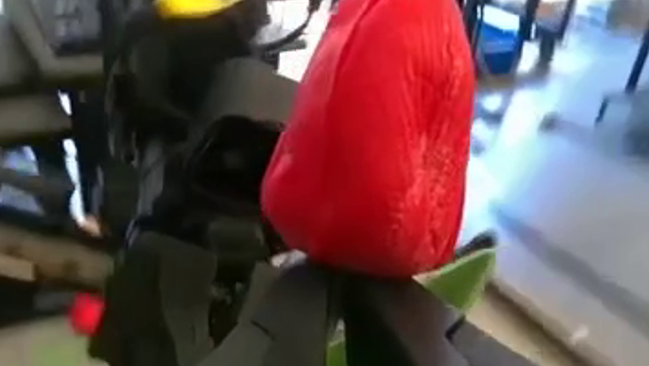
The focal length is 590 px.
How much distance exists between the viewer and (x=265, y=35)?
259mm

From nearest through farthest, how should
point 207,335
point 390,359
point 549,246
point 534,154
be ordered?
point 390,359
point 207,335
point 549,246
point 534,154

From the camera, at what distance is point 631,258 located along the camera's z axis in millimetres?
2423

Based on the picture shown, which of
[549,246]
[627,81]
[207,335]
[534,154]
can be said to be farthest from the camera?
[627,81]

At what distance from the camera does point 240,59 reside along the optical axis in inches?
9.58

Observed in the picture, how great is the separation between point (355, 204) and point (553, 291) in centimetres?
228.6

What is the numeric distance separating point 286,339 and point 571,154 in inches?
131.99

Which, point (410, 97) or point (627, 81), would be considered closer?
point (410, 97)

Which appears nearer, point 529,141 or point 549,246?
point 549,246

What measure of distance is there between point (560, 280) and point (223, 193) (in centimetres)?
226.0

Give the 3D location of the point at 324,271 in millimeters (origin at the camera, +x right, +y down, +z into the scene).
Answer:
(0, 14, 92)

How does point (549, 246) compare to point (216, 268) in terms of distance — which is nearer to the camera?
point (216, 268)

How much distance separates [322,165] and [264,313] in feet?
0.082

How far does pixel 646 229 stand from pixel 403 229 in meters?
2.883

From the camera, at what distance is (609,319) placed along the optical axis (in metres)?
2.095

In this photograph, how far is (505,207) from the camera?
8.712 feet

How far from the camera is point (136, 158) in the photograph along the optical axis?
27.1 cm

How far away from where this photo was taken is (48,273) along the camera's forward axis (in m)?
0.196

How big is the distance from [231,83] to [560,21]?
14.495 feet

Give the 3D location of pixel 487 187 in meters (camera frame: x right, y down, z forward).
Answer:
(0.748, 0.019, 2.799)

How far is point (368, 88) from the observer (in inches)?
3.46

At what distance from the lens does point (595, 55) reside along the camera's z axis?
4.454 metres

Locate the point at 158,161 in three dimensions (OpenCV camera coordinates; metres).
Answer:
(-0.069, -0.009, 0.242)
